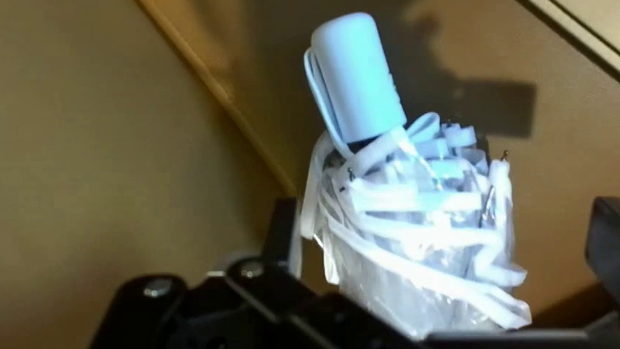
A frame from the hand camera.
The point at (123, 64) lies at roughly 31.1 centimeters from the camera.
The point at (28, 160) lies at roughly 22.0 centimeters from the camera.
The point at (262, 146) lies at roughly 36.1 centimeters from the camera.
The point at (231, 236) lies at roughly 29.0 centimeters from the camera.
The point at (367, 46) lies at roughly 25.5 centimeters from the camera.
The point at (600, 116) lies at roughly 25.7 centimeters from the camera.
